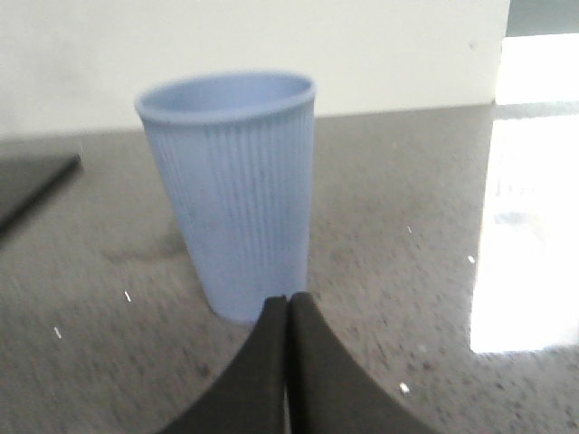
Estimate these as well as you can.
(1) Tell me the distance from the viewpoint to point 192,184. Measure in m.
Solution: 0.187
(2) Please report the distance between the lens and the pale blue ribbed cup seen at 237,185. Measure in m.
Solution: 0.185
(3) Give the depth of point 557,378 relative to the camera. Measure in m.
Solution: 0.185
